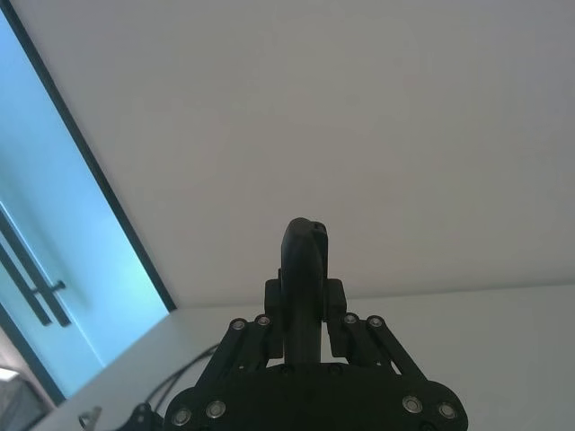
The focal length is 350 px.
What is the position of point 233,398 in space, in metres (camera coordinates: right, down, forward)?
(-0.016, 0.054, 0.103)

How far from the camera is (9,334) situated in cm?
209.2

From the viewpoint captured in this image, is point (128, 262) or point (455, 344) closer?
point (455, 344)

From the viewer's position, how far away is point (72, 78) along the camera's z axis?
2.605 feet

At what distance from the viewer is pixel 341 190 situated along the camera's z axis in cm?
61.4

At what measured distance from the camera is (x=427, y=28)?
17.98 inches

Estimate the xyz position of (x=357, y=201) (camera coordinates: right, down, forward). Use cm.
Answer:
(11.7, -2.4, 61.0)

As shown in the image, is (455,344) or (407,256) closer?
(455,344)

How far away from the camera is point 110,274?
1.248 meters

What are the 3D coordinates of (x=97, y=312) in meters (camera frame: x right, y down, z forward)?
(-0.786, 0.400, 1.436)

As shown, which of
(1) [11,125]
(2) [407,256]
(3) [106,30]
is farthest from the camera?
(1) [11,125]

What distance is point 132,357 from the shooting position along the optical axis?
78.0 centimetres

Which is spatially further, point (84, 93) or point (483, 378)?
point (84, 93)

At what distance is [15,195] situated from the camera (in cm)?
131.9

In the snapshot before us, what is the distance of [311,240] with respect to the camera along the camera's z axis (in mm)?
152

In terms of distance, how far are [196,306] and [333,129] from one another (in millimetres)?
637

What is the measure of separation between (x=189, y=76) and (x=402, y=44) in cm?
38.6

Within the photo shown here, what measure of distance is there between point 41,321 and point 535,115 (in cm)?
190.9

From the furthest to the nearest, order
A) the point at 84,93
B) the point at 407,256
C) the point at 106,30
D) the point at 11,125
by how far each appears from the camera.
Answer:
the point at 11,125 > the point at 84,93 > the point at 106,30 > the point at 407,256

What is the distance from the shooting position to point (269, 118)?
24.31 inches

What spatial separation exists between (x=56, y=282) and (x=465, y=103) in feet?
5.414

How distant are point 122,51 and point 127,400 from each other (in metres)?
0.669

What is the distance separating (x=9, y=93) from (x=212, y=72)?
33.02 inches
